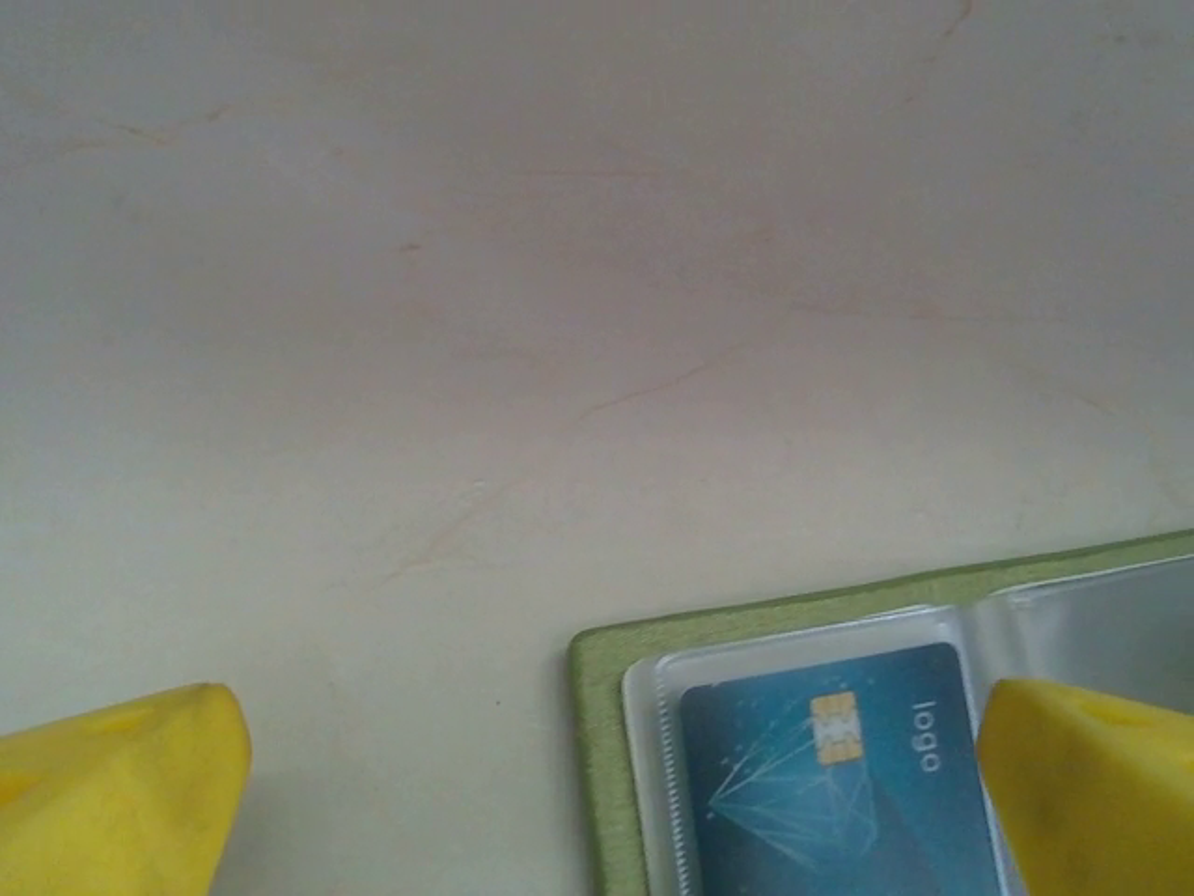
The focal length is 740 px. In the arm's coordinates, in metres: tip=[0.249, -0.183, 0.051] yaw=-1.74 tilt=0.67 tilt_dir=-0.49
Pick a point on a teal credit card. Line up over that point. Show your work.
Teal credit card: at (834, 784)
Where the gripper would land: (560, 684)
Gap right in the image ≈ 0.044 m
Gap up in the image ≈ -0.017 m
Image right, in the arm's axes = (cos(yaw), sin(yaw)) = (cos(-1.74), sin(-1.74)) = (-0.168, -0.986)
Image up, in the arm's axes = (-sin(yaw), cos(yaw)) = (0.986, -0.168)
Move = gap right × image right + gap up × image up = 0.044 × (-0.168, -0.986) + (-0.017) × (0.986, -0.168) = (-0.024, -0.041) m
Goal = tip + move = (0.249, -0.183) + (-0.024, -0.041) = (0.225, -0.224) m
Distance to move = √((-0.024)² + (-0.041)²) = 0.048 m
Lined up before the move (within 0.02 m)? 0.048 ≥ 0.02, so no
